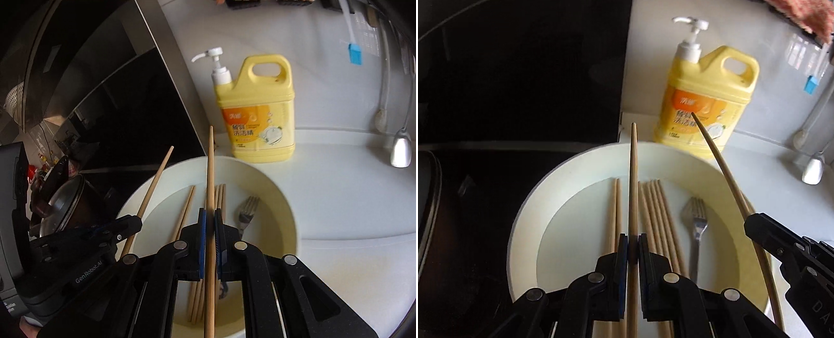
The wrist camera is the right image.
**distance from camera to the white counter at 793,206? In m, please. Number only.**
0.312

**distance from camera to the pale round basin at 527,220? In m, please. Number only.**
0.186

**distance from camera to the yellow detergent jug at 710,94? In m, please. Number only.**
0.254

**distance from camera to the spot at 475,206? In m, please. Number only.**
0.205

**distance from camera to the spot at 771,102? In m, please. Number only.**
0.331

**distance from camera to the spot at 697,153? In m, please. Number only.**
0.347

